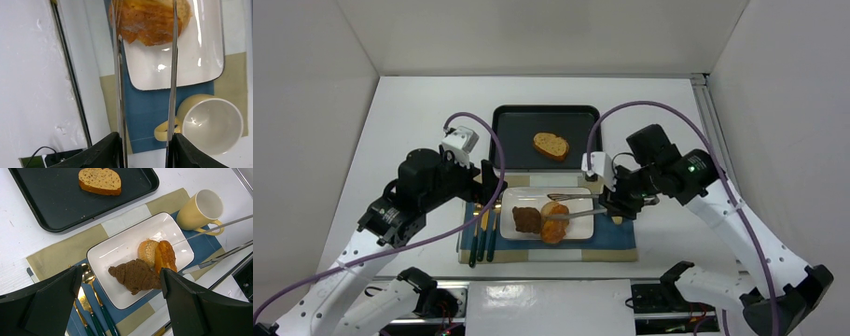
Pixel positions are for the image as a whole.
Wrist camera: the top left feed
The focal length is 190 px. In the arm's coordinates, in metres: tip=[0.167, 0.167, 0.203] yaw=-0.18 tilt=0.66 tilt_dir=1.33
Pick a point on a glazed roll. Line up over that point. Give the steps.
Glazed roll: pixel (149, 16)
Spot straight below the gripper: (146, 100)
Offset right in the picture ≈ 0.005 m
Offset up in the picture ≈ 0.119 m
Picture right, in the arm's axes = (cos(yaw), sin(yaw)) = (cos(-0.18), sin(-0.18)) = (0.984, -0.179)
Picture up, in the arm's axes = (-sin(yaw), cos(yaw)) = (0.179, 0.984)
Move = offset right × picture right + offset up × picture up = 0.005 × (0.984, -0.179) + 0.119 × (0.179, 0.984) = (0.026, 0.116) m
Goal = tip + move = (0.167, 0.167) + (0.026, 0.116) = (0.193, 0.283) m
Distance to move = √(0.026² + 0.116²) = 0.119 m
Already lined up (within 0.02 m)? 0.119 ≥ 0.02, so no
